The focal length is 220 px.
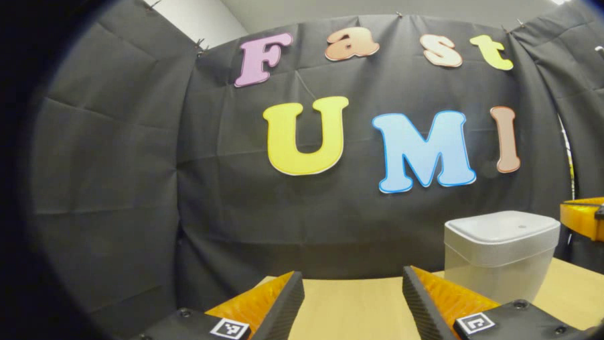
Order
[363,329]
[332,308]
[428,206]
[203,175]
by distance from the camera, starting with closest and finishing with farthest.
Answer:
1. [363,329]
2. [332,308]
3. [428,206]
4. [203,175]

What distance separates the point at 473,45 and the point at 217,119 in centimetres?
135.7

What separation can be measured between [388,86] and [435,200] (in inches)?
21.36

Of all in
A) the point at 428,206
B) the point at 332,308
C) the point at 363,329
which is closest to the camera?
the point at 363,329

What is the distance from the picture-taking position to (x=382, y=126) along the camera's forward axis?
74.1 centimetres

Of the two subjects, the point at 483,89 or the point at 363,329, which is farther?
the point at 483,89

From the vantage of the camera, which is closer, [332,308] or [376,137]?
[332,308]

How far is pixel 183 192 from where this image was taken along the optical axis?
945mm

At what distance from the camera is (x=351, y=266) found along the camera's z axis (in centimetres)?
74.9

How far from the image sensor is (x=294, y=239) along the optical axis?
0.806m

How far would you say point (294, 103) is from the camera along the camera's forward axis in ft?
2.804

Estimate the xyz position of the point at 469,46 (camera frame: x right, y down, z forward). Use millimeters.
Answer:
(783, -741, 657)

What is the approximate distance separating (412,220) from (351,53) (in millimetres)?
863

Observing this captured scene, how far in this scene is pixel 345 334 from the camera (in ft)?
1.282

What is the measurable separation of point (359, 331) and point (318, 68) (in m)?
1.104

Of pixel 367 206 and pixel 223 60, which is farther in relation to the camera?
pixel 223 60

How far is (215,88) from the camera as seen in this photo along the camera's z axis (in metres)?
0.978

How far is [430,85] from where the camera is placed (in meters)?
0.703

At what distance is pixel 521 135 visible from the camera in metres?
0.564

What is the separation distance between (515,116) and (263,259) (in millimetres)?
1361

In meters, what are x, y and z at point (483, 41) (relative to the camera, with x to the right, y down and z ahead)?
(0.914, -0.838, 0.632)

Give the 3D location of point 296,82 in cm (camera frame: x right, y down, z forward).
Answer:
(-3.7, -43.4, 87.7)

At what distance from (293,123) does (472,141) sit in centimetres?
72.3
